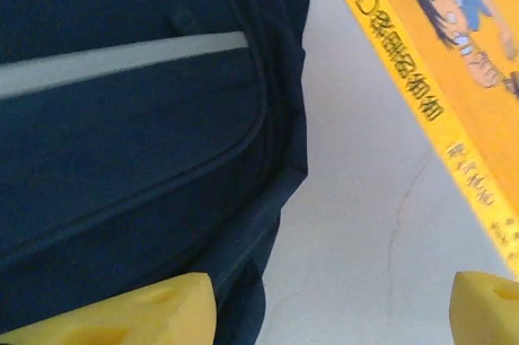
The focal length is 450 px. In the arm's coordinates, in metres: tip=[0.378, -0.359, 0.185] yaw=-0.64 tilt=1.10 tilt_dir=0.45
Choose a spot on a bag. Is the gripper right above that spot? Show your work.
Bag: at (135, 159)
Spot straight below the gripper: (165, 317)
Error right in the picture ≈ -0.020 m
Error up in the picture ≈ 0.054 m
Picture right, in the arm's axes = (cos(yaw), sin(yaw)) = (cos(-0.64), sin(-0.64)) = (0.802, -0.597)
Picture up, in the arm's axes = (-sin(yaw), cos(yaw)) = (0.597, 0.802)
Move = error right × picture right + error up × picture up = -0.020 × (0.802, -0.597) + 0.054 × (0.597, 0.802) = (0.016, 0.055) m
New position = tip + move = (0.378, -0.359) + (0.016, 0.055) = (0.394, -0.304) m
Length of the move = √(0.016² + 0.055²) = 0.057 m
Lined up (within 0.02 m)? 0.057 ≥ 0.02, so no
